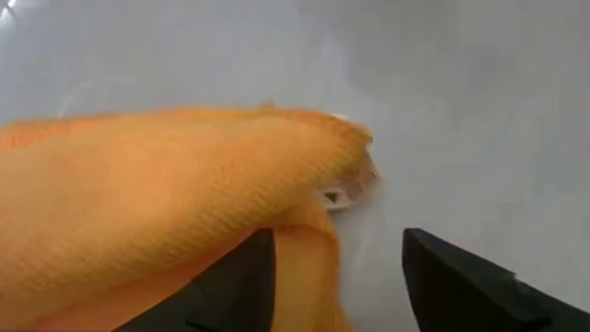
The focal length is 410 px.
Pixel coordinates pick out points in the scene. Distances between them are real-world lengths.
Operator: Now find how far pixel (574, 67) is from pixel (489, 167).
Robot: Around 6.0 centimetres.
Operator: Now find how far pixel (209, 298) is from pixel (224, 286).
Robot: Around 0.5 centimetres.
Operator: Now find how far pixel (471, 264) is from pixel (29, 279).
Robot: Around 10.4 centimetres.
Operator: What distance is pixel (224, 286) from the camera at?
Robot: Around 7.2 centimetres.
Operator: Let me know the depth of pixel (209, 298).
Robot: Around 6.8 centimetres.
